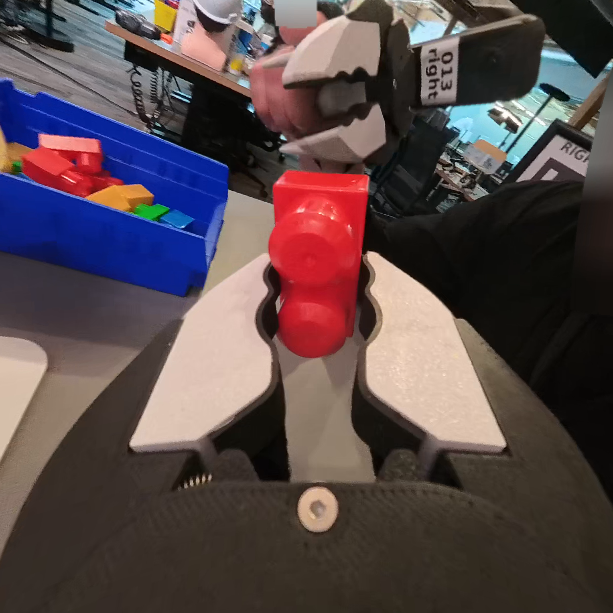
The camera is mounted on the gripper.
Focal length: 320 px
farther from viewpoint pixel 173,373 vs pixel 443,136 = pixel 443,136
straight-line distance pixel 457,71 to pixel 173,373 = 26.3 cm
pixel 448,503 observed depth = 5.1 cm
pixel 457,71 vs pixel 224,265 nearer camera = pixel 457,71
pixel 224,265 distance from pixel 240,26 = 148.6 cm
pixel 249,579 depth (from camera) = 4.5 cm
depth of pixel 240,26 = 136.0 cm
